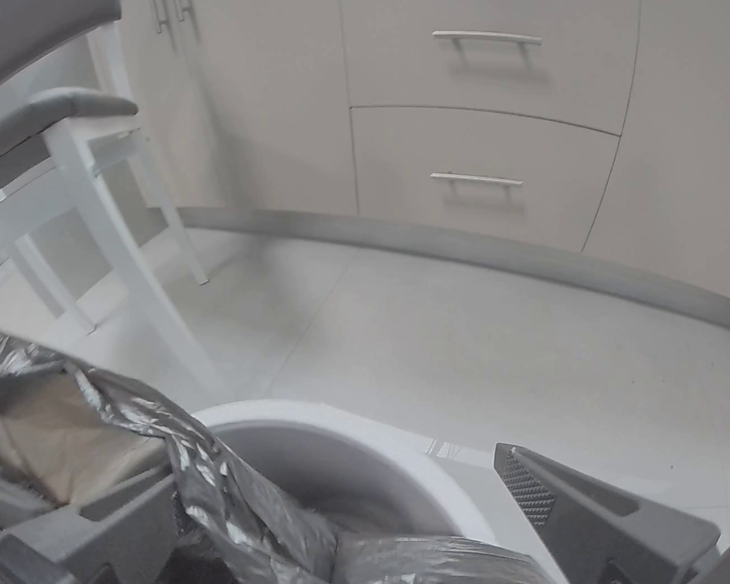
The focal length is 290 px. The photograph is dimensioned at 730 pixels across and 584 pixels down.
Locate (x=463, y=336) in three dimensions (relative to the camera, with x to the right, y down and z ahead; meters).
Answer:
(0.175, 0.078, 0.496)

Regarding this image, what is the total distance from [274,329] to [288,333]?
0.032 meters

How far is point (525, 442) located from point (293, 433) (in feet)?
1.176

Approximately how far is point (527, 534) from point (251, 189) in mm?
830

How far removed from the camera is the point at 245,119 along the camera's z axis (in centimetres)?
54.0

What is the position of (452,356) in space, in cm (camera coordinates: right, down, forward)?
(14.7, 10.6, 46.5)

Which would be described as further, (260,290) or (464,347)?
(260,290)

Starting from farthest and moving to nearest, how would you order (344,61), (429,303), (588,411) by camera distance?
(429,303) > (344,61) > (588,411)

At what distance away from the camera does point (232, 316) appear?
566 mm

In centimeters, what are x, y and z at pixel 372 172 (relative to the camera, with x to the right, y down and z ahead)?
(1.7, -23.1, 53.7)

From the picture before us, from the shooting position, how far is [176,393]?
1.402 feet

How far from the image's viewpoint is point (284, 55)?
1.409ft

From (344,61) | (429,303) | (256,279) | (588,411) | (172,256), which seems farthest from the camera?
(172,256)

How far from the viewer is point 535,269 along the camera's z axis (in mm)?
596

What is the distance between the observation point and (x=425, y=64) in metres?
0.382

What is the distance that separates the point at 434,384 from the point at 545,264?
0.383 metres

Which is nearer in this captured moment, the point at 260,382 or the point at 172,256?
the point at 260,382

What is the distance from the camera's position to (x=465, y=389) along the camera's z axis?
16.50 inches

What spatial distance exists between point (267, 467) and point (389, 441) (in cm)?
10.8

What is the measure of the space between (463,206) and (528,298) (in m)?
0.234

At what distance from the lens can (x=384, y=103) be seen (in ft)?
1.459

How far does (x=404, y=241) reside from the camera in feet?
2.238
